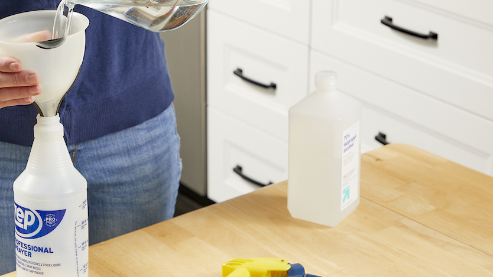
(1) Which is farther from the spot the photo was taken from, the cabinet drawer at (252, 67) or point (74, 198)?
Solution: the cabinet drawer at (252, 67)
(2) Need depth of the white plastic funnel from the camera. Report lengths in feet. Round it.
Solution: 5 ft
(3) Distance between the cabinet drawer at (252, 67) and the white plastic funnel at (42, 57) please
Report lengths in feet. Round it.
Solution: 5 ft
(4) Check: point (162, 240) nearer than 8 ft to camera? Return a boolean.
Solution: true
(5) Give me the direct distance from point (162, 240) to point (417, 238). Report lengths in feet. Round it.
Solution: 1 ft
